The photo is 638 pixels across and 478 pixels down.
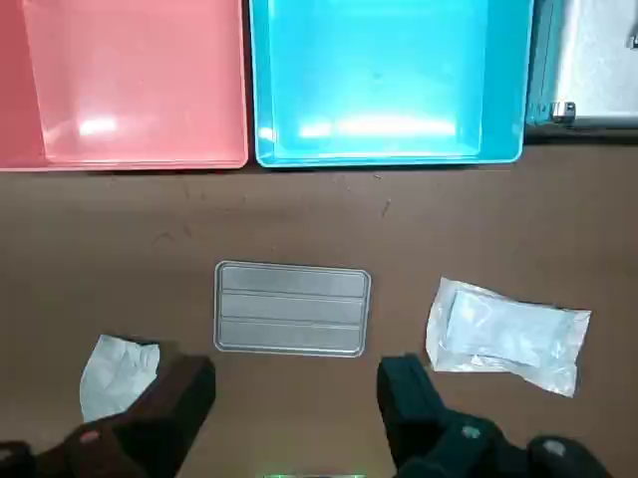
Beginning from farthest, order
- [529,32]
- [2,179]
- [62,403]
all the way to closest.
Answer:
[62,403], [2,179], [529,32]

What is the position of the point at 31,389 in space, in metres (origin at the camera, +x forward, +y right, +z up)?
(0.626, -0.476, -0.241)

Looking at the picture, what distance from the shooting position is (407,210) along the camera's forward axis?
0.574 metres

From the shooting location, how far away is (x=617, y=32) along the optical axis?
385 mm

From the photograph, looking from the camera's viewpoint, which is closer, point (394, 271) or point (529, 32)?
point (529, 32)

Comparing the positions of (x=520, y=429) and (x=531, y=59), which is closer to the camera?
(x=531, y=59)

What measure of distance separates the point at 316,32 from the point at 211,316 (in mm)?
442

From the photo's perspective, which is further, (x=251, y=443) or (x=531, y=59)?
(x=251, y=443)

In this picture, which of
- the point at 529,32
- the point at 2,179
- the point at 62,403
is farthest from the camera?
the point at 62,403

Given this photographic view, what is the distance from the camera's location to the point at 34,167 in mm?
459

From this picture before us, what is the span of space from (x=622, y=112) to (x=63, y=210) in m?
0.725

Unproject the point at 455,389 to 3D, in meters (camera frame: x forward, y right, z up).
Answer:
(0.634, 0.220, -0.243)

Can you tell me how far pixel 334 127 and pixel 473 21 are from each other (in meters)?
0.235

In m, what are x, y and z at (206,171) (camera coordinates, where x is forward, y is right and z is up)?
(0.559, -0.167, 0.104)

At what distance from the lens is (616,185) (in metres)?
0.570

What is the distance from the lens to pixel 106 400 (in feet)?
1.890

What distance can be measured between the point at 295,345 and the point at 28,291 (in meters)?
0.423

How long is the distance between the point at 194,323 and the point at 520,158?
553 millimetres

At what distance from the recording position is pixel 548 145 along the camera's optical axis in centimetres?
55.8

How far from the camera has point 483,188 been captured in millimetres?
569

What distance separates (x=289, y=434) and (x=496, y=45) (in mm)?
664

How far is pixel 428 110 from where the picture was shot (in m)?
0.544

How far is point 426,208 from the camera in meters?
0.574
